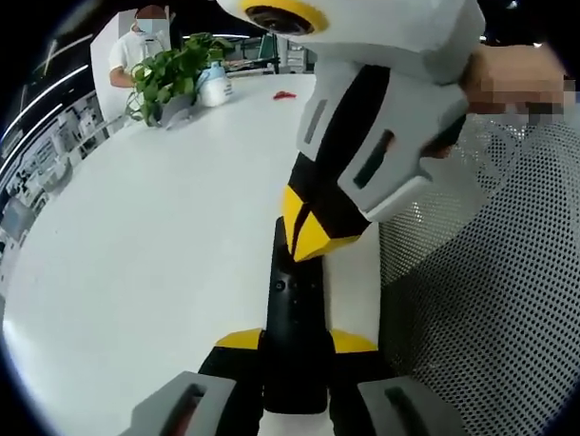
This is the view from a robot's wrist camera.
What's the distance to the potted plant near [168, 75] from the camera position?
[a] 15.8 inches
[b] 46.6 inches
[c] 27.1 inches

a

What's the distance to the white bottle near [211, 84] from the camera position?
[a] 40.7 inches
[b] 19.9 inches

b

What's the distance to the black remote near [292, 300] from the camera position?
[a] 2.3 inches
[b] 1.1 inches
[c] 4.9 inches

c

What's the distance to the spot at pixel [229, 223] from the camera position?
[a] 12.4 inches
[b] 8.2 inches

b

What's the distance to the white table near [145, 224] from the camera position?
[a] 4.5 inches
[b] 28.5 inches
[c] 15.5 inches
[d] 8.4 inches

d

What's the distance to the spot at pixel [203, 174] from the camera position?
[a] 2.8 inches
[b] 10.8 inches
[c] 5.5 inches

b

Check which of the spot at pixel [161, 272] and the spot at pixel [204, 200] is farther from the camera.
[a] the spot at pixel [204, 200]
[b] the spot at pixel [161, 272]

a

checking depth order, the spot at pixel [148, 251] or the spot at pixel [203, 170] nearer the camera?
[a] the spot at pixel [148, 251]
[b] the spot at pixel [203, 170]

a

